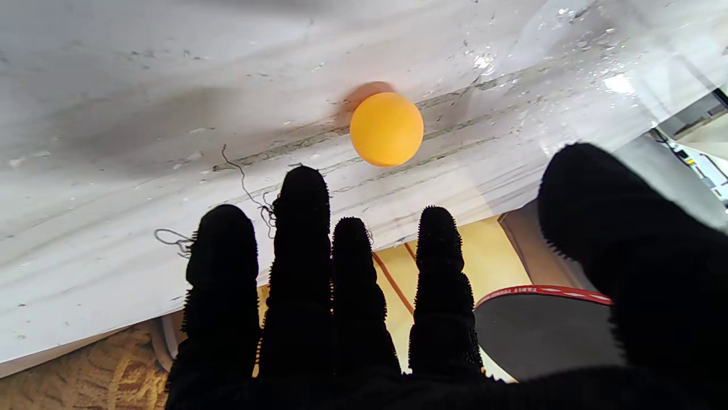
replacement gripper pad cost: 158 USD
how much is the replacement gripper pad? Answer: The replacement gripper pad costs 158 USD.
Please report the distance between the lens and point (116, 39). Measure in metres. Answer: 0.10 meters
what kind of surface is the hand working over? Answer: a worn, shiny white surface
Of the ball at (387, 128) and point (402, 200), which one is farther from the camera? Answer: point (402, 200)
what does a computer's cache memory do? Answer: It keeps frequently used data close to the processor so it can be accessed faster.
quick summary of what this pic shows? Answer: A black robotic or gloved hand with its fingers spread reaches toward an orange ball on a scuffed whitish surface, with a dark paddle-like object with a red edge below.
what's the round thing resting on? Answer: The orange ball is resting on a scuffed white surface.
